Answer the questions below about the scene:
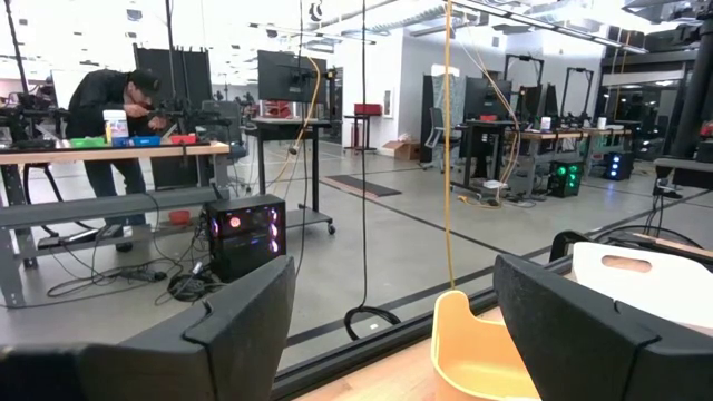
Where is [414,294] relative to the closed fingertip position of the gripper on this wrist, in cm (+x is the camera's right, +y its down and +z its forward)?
(29.3, 47.5, 186.3)

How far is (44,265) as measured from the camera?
210.9 cm

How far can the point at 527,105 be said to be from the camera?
4.174 m

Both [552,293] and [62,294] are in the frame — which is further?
[62,294]

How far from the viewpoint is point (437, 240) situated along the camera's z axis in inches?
107.16

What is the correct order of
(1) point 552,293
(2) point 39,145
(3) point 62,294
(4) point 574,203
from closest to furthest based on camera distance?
(1) point 552,293 < (2) point 39,145 < (3) point 62,294 < (4) point 574,203

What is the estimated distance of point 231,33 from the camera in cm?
409.3

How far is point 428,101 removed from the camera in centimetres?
541.1

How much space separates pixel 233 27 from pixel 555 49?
410.6 cm

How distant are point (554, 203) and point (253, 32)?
3836 mm

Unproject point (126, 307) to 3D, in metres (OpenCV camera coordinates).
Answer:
(-1.128, 0.502, 1.729)

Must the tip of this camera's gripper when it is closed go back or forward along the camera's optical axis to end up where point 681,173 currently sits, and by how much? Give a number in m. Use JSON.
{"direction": "forward", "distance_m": 0.817}

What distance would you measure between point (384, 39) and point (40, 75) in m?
4.109

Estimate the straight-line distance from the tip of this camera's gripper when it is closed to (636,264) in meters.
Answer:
0.559

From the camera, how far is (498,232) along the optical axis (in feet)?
9.497

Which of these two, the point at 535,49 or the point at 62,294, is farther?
the point at 535,49

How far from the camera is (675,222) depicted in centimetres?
298.7

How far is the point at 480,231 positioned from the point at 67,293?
2.727 metres

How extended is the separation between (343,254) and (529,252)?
1303mm

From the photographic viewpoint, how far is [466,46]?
187.90 inches

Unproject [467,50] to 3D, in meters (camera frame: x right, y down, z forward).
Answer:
(1.421, -2.025, 4.734)

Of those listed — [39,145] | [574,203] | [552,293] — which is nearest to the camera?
[552,293]

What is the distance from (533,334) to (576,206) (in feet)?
13.370

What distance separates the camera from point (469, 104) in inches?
159.98

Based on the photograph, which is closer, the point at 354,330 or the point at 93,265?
the point at 354,330

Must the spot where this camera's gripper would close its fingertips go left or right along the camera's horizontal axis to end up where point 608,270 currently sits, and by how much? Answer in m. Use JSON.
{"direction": "right", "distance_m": 0.328}

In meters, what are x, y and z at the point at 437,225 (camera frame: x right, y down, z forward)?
(0.644, 0.177, 2.999)
